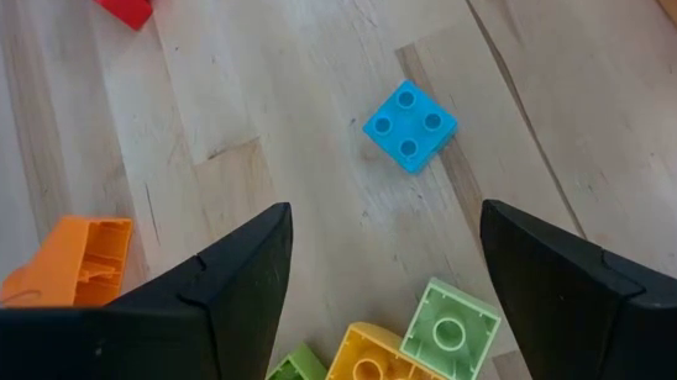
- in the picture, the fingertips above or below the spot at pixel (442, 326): above
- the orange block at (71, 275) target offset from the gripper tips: left: 16.0 centimetres, down: 7.6 centimetres and forward: 7.6 centimetres
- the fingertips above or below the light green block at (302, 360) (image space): above
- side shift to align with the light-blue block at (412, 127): right: 1.4 centimetres
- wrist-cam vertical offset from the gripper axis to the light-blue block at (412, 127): up: 0.3 centimetres
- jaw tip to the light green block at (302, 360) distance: 11.3 centimetres
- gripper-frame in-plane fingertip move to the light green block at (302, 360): left: 3.6 centimetres and down: 9.8 centimetres
